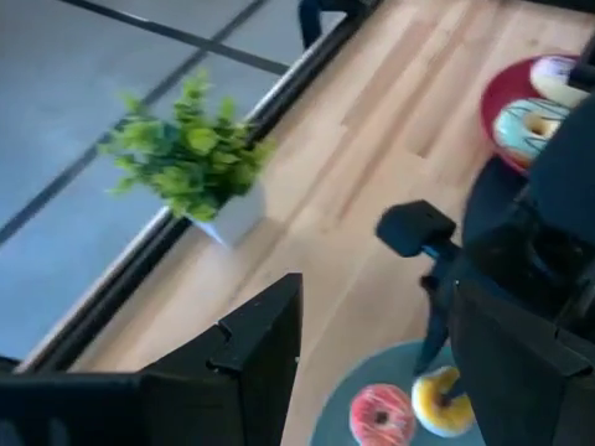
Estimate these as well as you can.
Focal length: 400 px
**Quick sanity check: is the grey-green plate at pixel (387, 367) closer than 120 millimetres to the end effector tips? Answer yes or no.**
No.

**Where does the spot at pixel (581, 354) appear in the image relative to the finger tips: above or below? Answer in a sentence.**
In the image, the spot at pixel (581, 354) is below the finger tips.

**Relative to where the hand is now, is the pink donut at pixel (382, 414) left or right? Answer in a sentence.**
To bring the tool in line with the pink donut at pixel (382, 414), nudge it right.

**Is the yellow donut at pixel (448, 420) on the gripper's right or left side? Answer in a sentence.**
With the gripper as reference, the yellow donut at pixel (448, 420) sits to the right.

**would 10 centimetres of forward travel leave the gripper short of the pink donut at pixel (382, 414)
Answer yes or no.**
Yes.

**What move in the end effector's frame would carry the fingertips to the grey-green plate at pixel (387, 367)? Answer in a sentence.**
In the end effector's own frame, reaching the grey-green plate at pixel (387, 367) takes a move of 24 millimetres to the right, 164 millimetres down and 172 millimetres forward.

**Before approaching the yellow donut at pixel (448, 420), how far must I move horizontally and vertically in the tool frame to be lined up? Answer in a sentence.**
To center the yellow donut at pixel (448, 420) on the tool axis, the gripper moves 65 millimetres to the right and 178 millimetres down.

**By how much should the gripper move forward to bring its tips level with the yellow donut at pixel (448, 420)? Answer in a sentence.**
To be level with the yellow donut at pixel (448, 420), the gripper must still advance 130 millimetres.

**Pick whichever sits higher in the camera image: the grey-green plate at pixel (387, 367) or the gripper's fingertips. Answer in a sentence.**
The gripper's fingertips are higher in the camera image.

